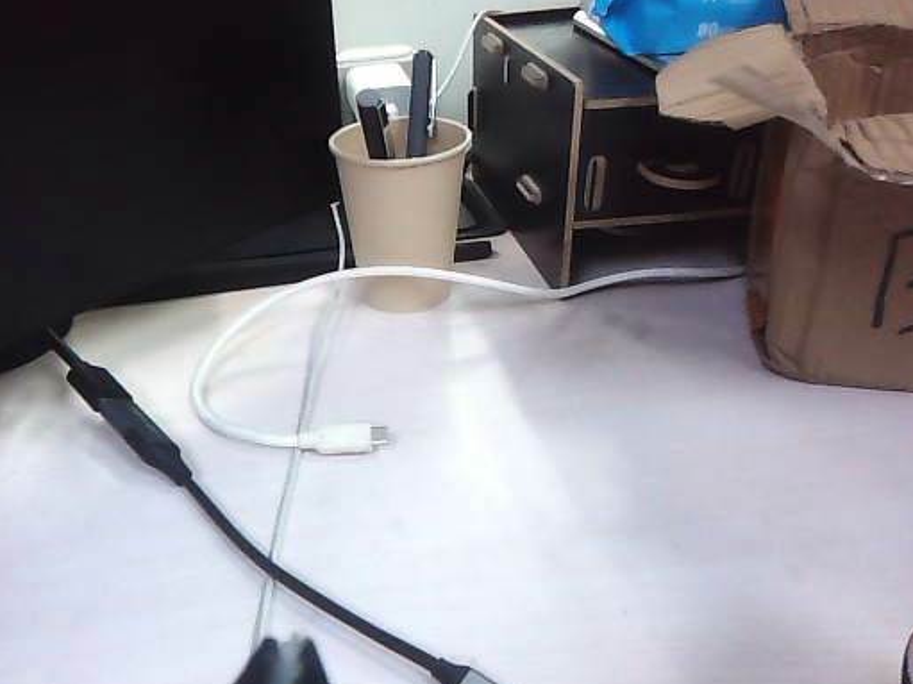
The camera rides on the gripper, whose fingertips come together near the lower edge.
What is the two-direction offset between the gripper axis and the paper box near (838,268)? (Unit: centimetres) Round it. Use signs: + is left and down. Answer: [-21, 6]
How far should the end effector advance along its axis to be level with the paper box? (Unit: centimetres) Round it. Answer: 26
